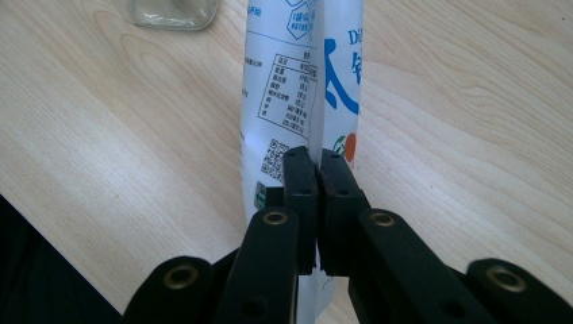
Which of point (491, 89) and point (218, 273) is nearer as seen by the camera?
point (218, 273)

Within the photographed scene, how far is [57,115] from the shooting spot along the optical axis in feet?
0.696

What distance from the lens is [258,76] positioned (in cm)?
11.2

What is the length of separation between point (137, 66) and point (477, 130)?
0.259 m

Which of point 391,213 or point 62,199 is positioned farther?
point 62,199

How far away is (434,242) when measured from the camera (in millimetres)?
206

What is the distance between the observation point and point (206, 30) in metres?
0.224

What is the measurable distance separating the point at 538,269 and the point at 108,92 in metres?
0.333

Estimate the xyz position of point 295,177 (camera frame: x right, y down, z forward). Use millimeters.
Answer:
(3, 5, 86)

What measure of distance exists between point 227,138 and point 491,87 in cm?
20.4

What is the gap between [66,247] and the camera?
0.199 m

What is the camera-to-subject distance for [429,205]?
209 mm

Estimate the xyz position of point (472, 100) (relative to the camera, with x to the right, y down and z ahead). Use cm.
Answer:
(14.2, -4.7, 22.2)

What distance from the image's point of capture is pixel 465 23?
0.231 metres

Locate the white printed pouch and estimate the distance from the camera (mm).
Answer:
(304, 87), 106 mm

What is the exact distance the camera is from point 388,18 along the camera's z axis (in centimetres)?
23.0

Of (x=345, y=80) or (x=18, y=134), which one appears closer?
(x=345, y=80)

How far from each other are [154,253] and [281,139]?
14.2 cm
